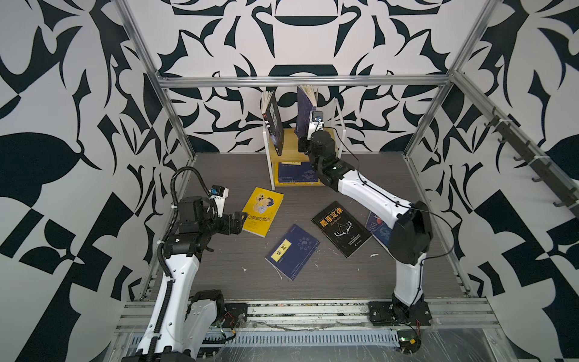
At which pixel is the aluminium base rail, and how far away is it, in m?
(467, 314), 0.774 m
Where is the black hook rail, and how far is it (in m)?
(509, 135), 0.664 m
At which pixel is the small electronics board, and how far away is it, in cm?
(409, 342), 71.3 cm
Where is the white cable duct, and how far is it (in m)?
(367, 338), 0.716 m
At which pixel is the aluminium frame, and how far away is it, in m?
(166, 82), 0.951 m
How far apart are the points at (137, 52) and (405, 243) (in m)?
1.085
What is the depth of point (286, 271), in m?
0.844
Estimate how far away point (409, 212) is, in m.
0.520
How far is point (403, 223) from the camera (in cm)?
48.9
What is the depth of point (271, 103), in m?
0.860
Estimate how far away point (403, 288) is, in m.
0.627
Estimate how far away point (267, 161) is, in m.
0.924
